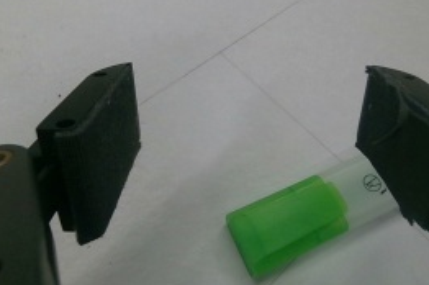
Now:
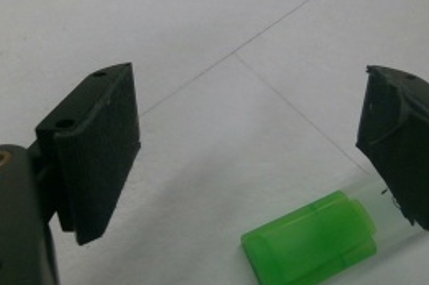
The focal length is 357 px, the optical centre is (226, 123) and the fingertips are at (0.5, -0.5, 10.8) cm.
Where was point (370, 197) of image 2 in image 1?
[343, 180]
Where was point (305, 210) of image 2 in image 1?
[285, 192]
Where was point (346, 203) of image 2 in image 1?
[322, 186]
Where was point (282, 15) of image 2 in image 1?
[266, 19]
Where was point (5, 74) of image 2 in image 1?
[5, 69]
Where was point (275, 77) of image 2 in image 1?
[259, 75]
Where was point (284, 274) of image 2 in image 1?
[264, 248]
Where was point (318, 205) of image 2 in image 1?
[296, 187]
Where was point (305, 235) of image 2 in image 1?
[284, 213]
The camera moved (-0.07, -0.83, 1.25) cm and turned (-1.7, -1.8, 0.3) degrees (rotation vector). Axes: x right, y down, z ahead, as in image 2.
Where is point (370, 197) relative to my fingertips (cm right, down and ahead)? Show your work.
Match in image 1: (343, 180)
Lens distortion: small
Corrected for the turn = (343, 180) rotated by (1.7, 1.8, -0.3) degrees = (355, 169)
Shift in y = 169 − 197 = -28 px
Pixels from centre = 169 − 123 = 46 px
Depth = (focal length × move down − pixels from centre × move ahead) ÷ shift = (357 × (-0.83) − 46 × 1.25) ÷ (-28) = (-296.31 − 57.5) ÷ (-28) = -353.81 ÷ (-28) = 12.6 cm
Right of the camera = (x − centre x) × depth ÷ focal length = (370 − 226) × 12.6 ÷ 357 = 5.1 cm
Down from the camera = (y − centre y) × depth ÷ focal length = (197 − 123) × 12.6 ÷ 357 = 2.6 cm
Offset = (right, down, depth) − fingertips = (5.1, 2.6, 12.6) − (0.5, -0.5, 10.8) = (4.6, 3.1, 1.8) cm
Between the fingers? no
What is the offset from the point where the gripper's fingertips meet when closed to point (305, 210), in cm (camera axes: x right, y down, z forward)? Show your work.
Match in image 1: (285, 192)
Lens distortion: small
Corrected for the turn = (285, 192) rotated by (1.7, 1.8, -0.3) degrees = (297, 181)
Shift in y = 181 − 210 = -29 px
Pixels from centre = 181 − 123 = 58 px
Depth = (focal length × move down − pixels from centre × move ahead) ÷ shift = (357 × (-0.83) − 58 × 1.25) ÷ (-29) = (-296.31 − 72.5) ÷ (-29) = -368.81 ÷ (-29) = 12.7 cm
Right of the camera = (x − centre x) × depth ÷ focal length = (305 − 226) × 12.7 ÷ 357 = 2.8 cm
Down from the camera = (y − centre y) × depth ÷ focal length = (210 − 123) × 12.7 ÷ 357 = 3.1 cm
Offset = (right, down, depth) − fingertips = (2.8, 3.1, 12.7) − (0.5, -0.5, 10.8) = (2.3, 3.6, 1.9) cm
Between the fingers? no
